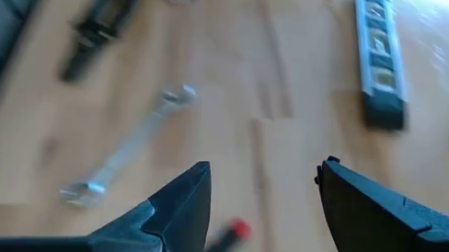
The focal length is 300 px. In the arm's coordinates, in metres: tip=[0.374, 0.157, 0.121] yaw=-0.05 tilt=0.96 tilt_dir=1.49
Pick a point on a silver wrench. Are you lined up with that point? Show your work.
Silver wrench: pixel (83, 193)
Spot straight below the gripper: (244, 249)
Offset right in the image ≈ -0.126 m
Offset up in the image ≈ 0.038 m
Image right, in the arm's axes = (cos(yaw), sin(yaw)) = (cos(-0.05), sin(-0.05)) = (0.999, -0.050)
Image up, in the arm's axes = (-sin(yaw), cos(yaw)) = (0.050, 0.999)
Move = offset right * image right + offset up * image up = -0.126 * (0.999, -0.050) + 0.038 * (0.050, 0.999) = (-0.124, 0.044) m
Target = tip + move = (0.374, 0.157) + (-0.124, 0.044) = (0.250, 0.201) m
Length of the move = sqrt((-0.124)^2 + 0.044^2) = 0.132 m
Lined up (within 0.02 m)? 0.132 >= 0.02, so no
